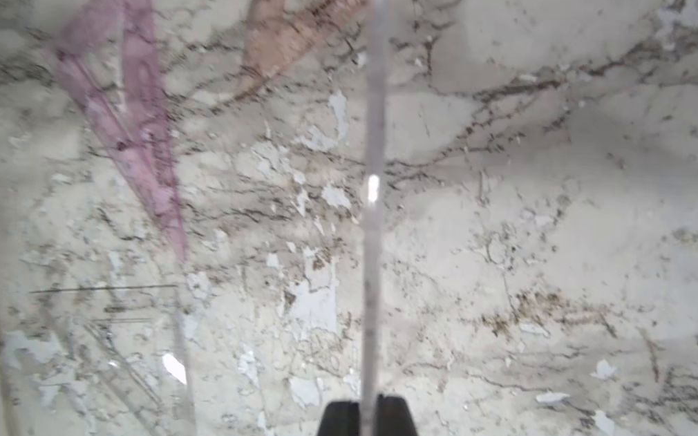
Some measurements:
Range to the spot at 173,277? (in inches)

8.7 in.

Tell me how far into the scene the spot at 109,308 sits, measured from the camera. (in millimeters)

230 mm.

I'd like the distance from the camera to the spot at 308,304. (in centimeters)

20.7 cm.

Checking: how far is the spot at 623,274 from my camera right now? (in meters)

0.174 m.

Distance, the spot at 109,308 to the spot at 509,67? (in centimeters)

20.7 cm.

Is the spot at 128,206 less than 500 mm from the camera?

Yes.

